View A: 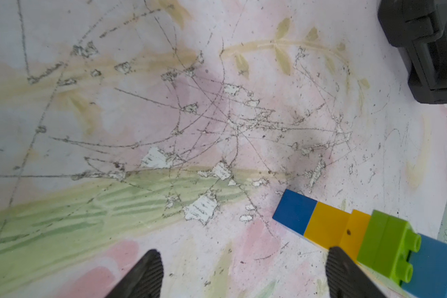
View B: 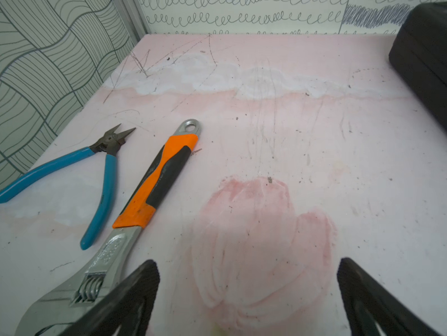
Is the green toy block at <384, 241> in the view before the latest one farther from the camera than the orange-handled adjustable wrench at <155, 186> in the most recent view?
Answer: no
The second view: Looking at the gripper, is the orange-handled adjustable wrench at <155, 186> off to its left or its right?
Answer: left
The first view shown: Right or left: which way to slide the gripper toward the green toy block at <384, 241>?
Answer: right
